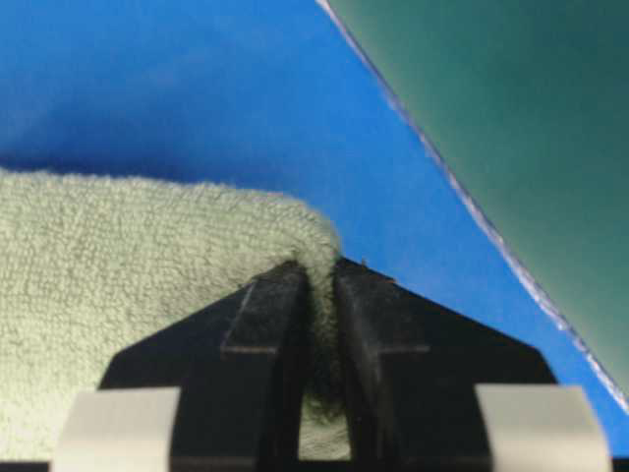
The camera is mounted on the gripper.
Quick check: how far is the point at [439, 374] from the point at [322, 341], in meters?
0.055

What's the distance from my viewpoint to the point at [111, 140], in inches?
8.6

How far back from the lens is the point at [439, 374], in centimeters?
8.2

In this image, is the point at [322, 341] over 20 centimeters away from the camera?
nope

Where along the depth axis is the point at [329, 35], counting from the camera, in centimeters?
24.7

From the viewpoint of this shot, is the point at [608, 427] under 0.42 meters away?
yep

